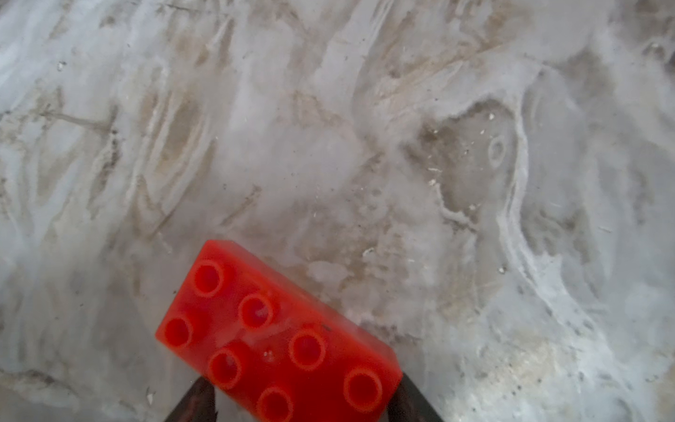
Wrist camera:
1. what is distance of the spot at pixel x=487, y=86 to the camera
Measure in millimetres.
Somewhere near 109 millimeters.
2. what is distance of the spot at pixel x=575, y=149 to the camera
Measure in millimetres.
Somewhere near 106 millimeters.
3. what is distance of the spot at pixel x=89, y=47 to the camera
Measure in millimetres.
Somewhere near 116 millimeters.
4. what is distance of the spot at pixel x=313, y=159 to the camera
Measure in millimetres.
Somewhere near 109 millimeters.
